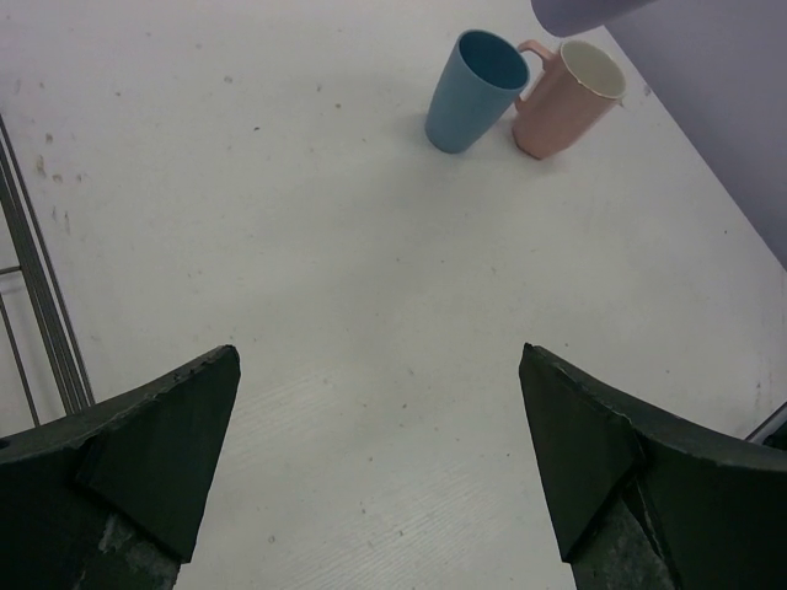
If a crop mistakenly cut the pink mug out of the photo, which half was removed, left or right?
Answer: Right
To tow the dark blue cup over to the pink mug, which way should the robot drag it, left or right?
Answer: Right
